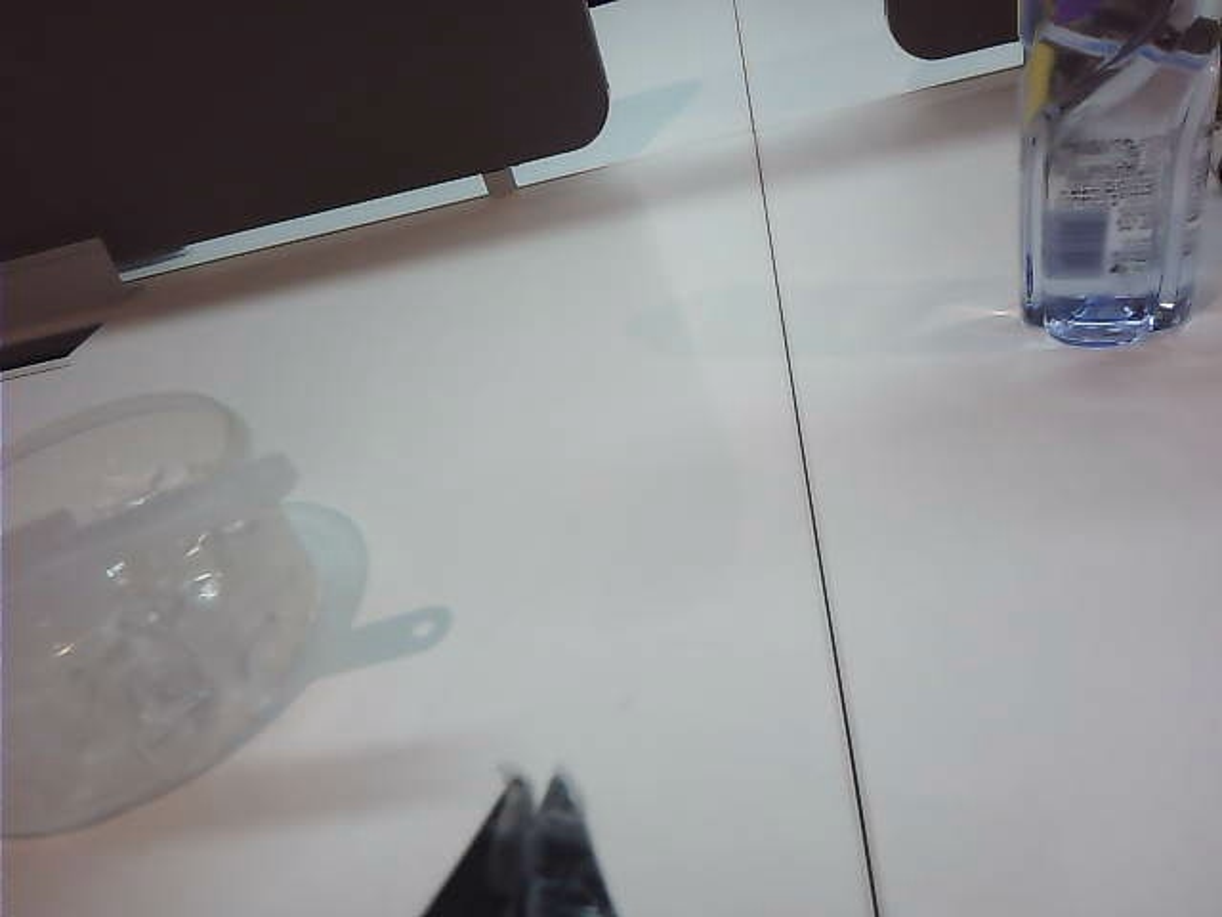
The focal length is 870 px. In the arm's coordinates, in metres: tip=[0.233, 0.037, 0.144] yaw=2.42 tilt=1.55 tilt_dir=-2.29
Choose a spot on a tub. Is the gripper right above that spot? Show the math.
Tub: at (134, 612)
Going straight down, the gripper lands: below the image
Gap right in the image ≈ -0.175 m
Gap up in the image ≈ 0.148 m
Image right, in the arm's axes = (cos(yaw), sin(yaw)) = (cos(2.42), sin(2.42)) = (-0.751, 0.661)
Image up, in the arm's axes = (-sin(yaw), cos(yaw)) = (-0.661, -0.751)
Move = gap right * image right + gap up * image up = -0.175 * (-0.751, 0.661) + 0.148 * (-0.661, -0.751) = (0.034, -0.227) m
Target = tip + move = (0.233, 0.037) + (0.034, -0.227) = (0.267, -0.190) m
Length of the move = sqrt(0.034^2 + (-0.227)^2) = 0.230 m
Lined up (within 0.02 m)? 0.230 >= 0.02, so no
